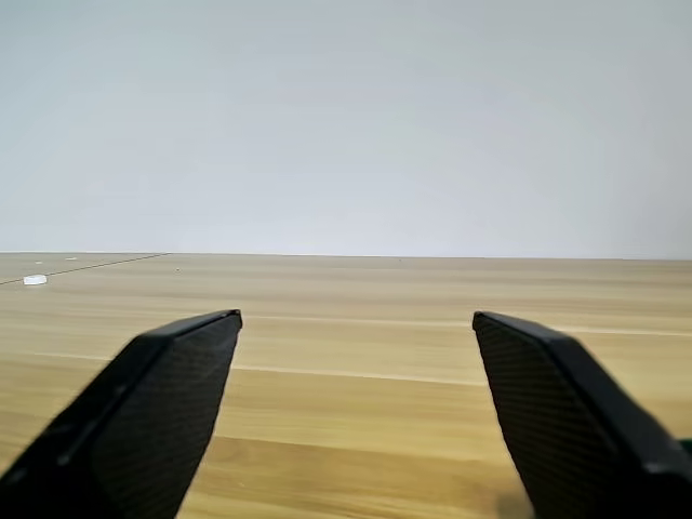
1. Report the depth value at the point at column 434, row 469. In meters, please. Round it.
0.17
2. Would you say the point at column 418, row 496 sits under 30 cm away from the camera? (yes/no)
yes
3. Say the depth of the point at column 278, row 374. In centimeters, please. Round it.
26
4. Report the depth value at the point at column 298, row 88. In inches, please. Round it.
22
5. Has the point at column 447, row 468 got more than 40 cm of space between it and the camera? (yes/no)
no
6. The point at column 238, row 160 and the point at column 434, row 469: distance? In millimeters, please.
601
